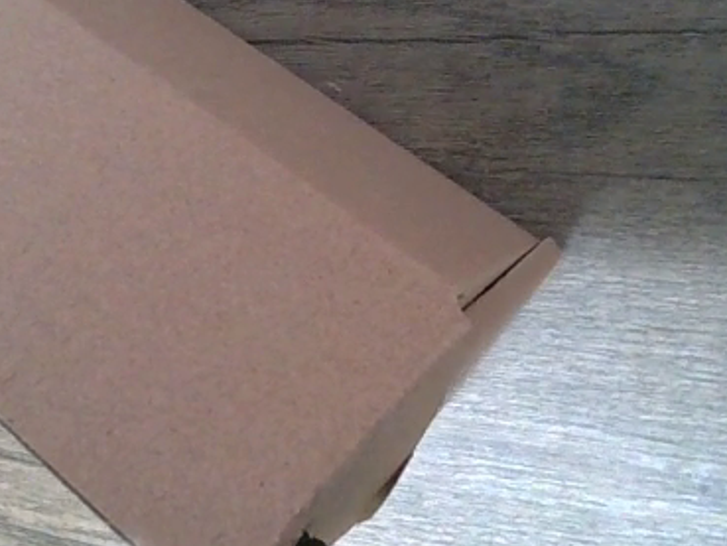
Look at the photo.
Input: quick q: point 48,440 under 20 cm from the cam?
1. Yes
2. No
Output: 1
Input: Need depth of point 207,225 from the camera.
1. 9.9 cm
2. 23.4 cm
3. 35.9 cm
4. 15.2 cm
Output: 1
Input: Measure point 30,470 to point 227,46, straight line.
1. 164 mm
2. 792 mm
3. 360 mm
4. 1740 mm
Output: 1
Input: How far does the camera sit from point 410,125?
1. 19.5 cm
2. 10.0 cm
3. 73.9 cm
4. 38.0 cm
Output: 1
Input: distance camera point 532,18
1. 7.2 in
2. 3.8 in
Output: 1
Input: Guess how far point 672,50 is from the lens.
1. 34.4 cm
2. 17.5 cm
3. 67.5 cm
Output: 2
